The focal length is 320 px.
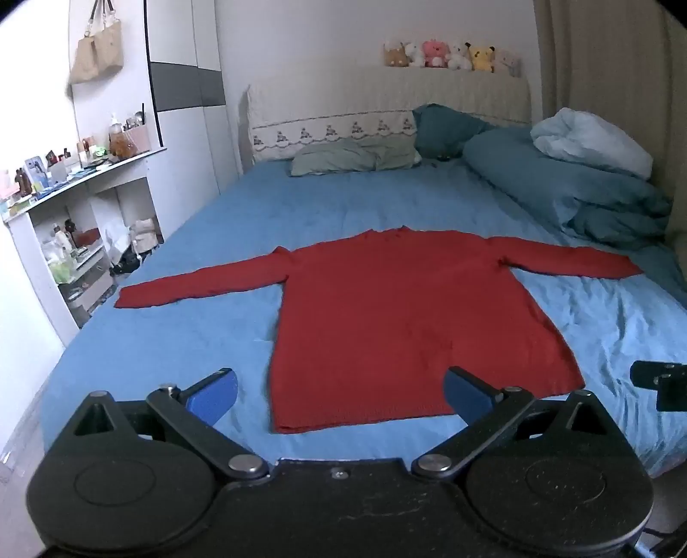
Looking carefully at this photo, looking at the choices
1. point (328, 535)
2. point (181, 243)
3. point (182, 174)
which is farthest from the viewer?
point (182, 174)

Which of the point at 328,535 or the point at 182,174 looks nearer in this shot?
the point at 328,535

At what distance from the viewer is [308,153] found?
5.092 feet

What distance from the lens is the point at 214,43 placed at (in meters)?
1.453

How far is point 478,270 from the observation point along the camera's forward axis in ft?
2.040

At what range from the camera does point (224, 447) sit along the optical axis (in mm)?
67

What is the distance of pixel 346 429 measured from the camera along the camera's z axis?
0.354 metres

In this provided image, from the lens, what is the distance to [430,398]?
375 mm

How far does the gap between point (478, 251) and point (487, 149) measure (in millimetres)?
762

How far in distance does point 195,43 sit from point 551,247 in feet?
6.451

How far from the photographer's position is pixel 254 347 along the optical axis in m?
0.492

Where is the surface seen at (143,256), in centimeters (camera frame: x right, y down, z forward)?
(-86.6, -18.6, 121.0)

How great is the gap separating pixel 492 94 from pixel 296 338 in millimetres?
2027

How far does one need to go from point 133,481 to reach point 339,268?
2.112ft

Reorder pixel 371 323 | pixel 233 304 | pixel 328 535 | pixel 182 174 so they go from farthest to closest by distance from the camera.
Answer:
pixel 182 174 → pixel 233 304 → pixel 371 323 → pixel 328 535

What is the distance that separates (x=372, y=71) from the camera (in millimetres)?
1592

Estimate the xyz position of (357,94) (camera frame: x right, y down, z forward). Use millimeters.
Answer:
(100, -1237, 1655)

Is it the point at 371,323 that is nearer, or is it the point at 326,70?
the point at 371,323

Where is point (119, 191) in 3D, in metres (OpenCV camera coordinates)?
(-1.051, -0.512, 1.191)

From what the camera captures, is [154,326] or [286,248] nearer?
[154,326]

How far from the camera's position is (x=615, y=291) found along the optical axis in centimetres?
51.2

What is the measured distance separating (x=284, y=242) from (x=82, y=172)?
90.6 cm

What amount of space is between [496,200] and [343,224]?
0.562m
